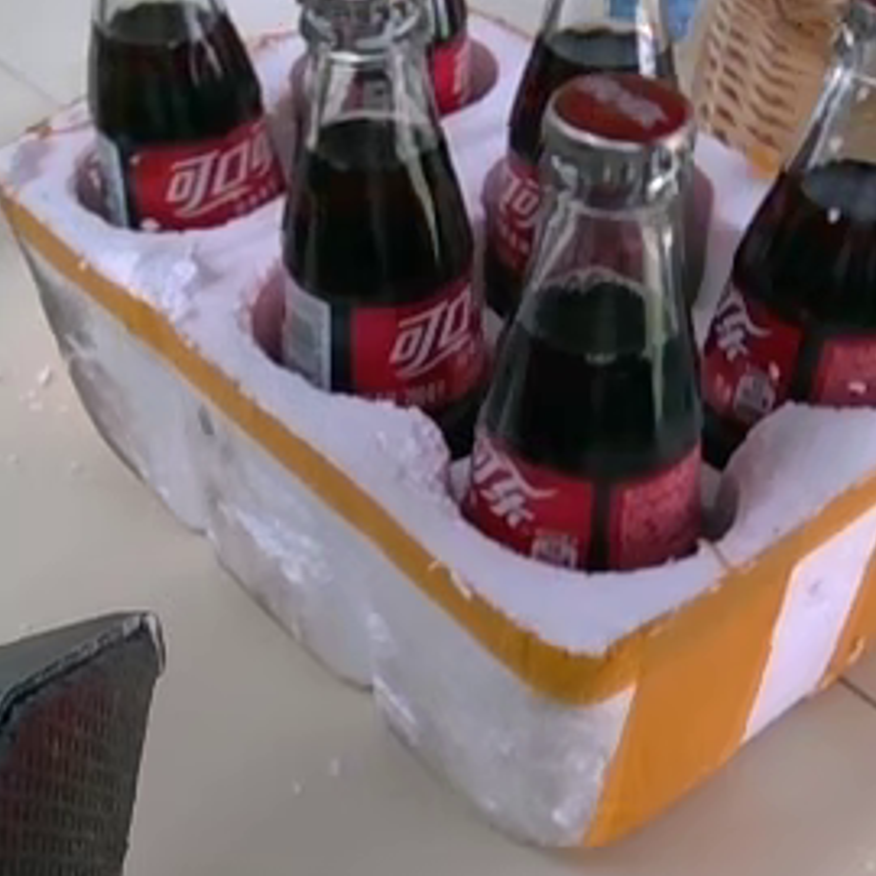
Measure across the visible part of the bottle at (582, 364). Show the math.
Real span ≈ 9.7 cm
Edge pixels: (582, 79), (582, 566)
Span in the image = 566 - 79 = 487 px
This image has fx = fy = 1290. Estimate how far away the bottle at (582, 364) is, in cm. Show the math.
Distance = focal length × real span / span in the image = 1290 × 9.7 / 487 = 25.7 cm
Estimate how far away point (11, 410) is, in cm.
45.5
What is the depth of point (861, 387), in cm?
30.0
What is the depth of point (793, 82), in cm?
46.5
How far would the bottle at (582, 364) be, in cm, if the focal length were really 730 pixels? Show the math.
Distance = focal length × real span / span in the image = 730 × 9.7 / 487 = 14.5 cm
